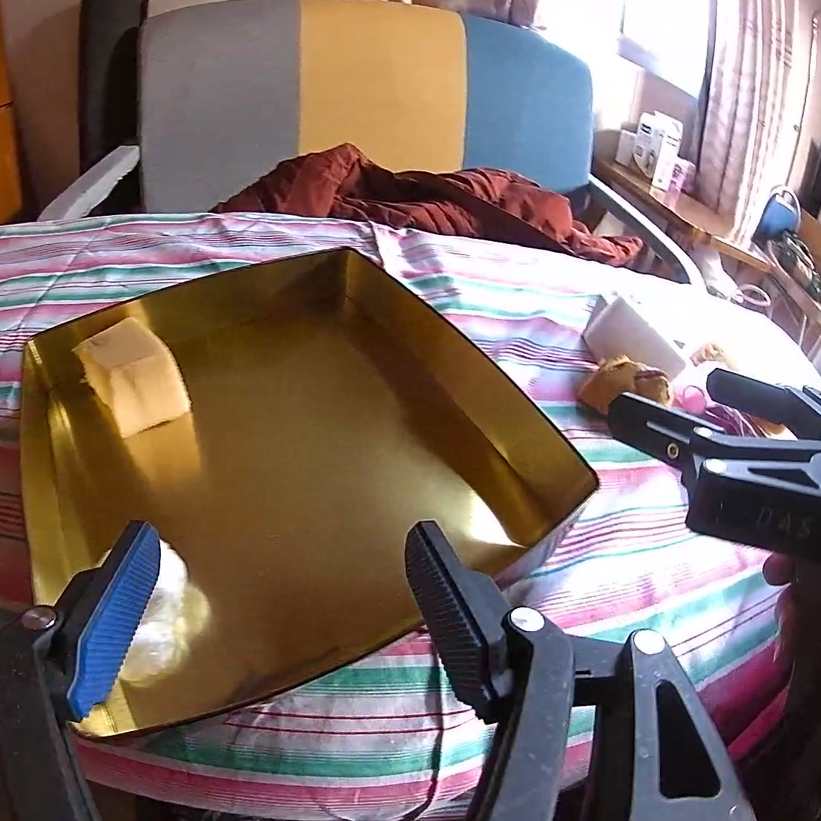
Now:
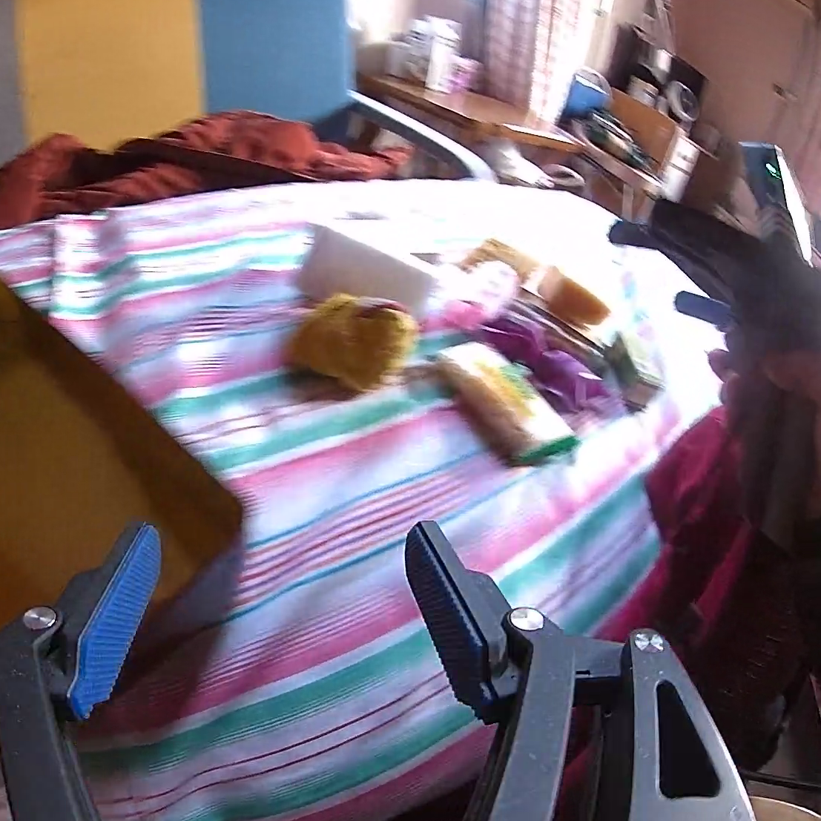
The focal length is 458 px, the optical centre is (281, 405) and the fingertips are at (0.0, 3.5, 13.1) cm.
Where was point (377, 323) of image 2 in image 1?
[655, 385]
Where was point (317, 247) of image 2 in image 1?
[608, 314]
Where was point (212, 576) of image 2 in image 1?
[551, 535]
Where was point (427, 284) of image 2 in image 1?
[679, 367]
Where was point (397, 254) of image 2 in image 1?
[665, 337]
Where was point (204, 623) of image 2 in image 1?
[522, 574]
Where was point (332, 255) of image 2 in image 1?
[622, 324]
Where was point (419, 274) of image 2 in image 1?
[677, 358]
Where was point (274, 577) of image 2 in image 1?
[576, 549]
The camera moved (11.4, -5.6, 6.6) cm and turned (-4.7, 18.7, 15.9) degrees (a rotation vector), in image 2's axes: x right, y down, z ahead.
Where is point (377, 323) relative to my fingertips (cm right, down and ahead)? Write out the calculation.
Match in image 1: (655, 385)
Lens distortion: too large to triangulate
Estimated depth ≈ 27.6 cm
Right of the camera = (x − centre x) × depth ÷ focal length = (377 − 281) × 27.6 ÷ 458 = 5.8 cm
Down from the camera = (y − centre y) × depth ÷ focal length = (323 − 405) × 27.6 ÷ 458 = -4.9 cm
From the fingertips = (right, down, depth) − fingertips = (5.8, -4.9, 27.6) − (0.0, 3.5, 13.1) = (5.8, -8.4, 14.5) cm
Is that point where the fingertips would close? no
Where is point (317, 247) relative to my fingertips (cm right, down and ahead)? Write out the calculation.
Match in image 1: (608, 314)
Lens distortion: too large to triangulate
Estimated depth ≈ 30.3 cm
Right of the camera ≈ 2.4 cm
Down from the camera ≈ -10.9 cm
From the fingertips = (right, down, depth) − fingertips = (2.4, -10.9, 30.3) − (0.0, 3.5, 13.1) = (2.4, -14.4, 17.2) cm
Is that point where the fingertips would close? no
